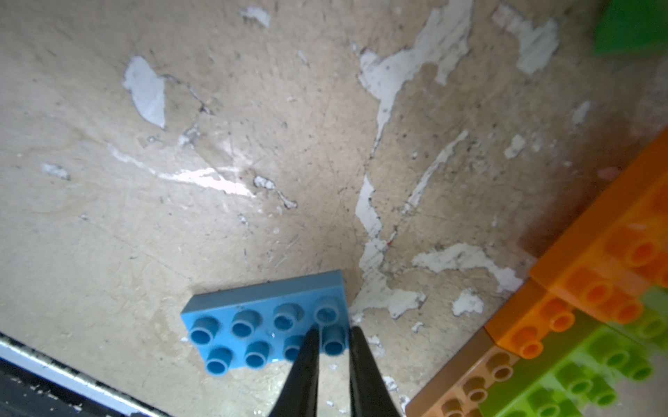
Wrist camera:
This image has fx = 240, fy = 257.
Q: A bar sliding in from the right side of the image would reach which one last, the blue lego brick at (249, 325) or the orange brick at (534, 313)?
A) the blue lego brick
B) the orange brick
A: A
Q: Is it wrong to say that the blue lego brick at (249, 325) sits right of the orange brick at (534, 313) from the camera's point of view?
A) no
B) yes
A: B
